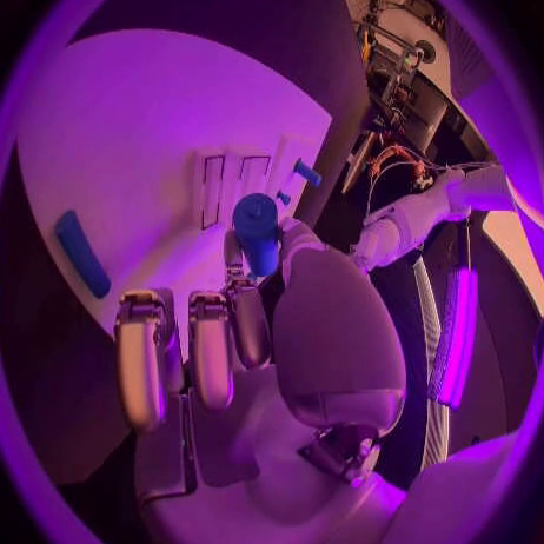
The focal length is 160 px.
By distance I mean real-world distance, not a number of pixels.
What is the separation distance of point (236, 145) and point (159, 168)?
7.1cm

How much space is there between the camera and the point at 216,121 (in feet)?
0.31

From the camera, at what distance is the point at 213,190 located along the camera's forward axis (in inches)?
4.68

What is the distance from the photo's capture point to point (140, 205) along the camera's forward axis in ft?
0.27

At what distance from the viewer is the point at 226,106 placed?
9.3 centimetres

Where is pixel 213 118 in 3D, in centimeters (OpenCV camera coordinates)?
(-4.3, -9.2, 9.1)

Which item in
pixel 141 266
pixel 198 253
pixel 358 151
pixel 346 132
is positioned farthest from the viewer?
pixel 358 151

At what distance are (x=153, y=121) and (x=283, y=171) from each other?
18.0 cm

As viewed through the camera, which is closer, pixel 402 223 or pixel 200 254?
pixel 200 254

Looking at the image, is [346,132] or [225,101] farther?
[346,132]

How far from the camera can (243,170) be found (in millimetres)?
127

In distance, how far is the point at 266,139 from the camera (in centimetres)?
15.0

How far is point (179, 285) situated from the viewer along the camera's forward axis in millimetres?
163

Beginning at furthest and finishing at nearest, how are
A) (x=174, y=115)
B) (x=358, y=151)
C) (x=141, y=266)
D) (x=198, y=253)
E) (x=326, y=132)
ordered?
(x=358, y=151), (x=326, y=132), (x=198, y=253), (x=141, y=266), (x=174, y=115)

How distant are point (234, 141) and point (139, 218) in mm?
94

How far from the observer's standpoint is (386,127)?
16.60 inches

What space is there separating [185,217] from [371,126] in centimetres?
74.5

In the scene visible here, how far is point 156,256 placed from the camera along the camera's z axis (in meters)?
0.11

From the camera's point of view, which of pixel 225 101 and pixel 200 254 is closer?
pixel 225 101

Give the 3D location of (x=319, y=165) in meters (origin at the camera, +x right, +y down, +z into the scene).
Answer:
(0.114, -0.204, 0.336)

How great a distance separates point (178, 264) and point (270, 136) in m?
0.15

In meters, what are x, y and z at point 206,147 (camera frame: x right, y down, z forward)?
(-0.051, -0.078, 0.103)

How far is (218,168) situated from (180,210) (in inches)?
1.65
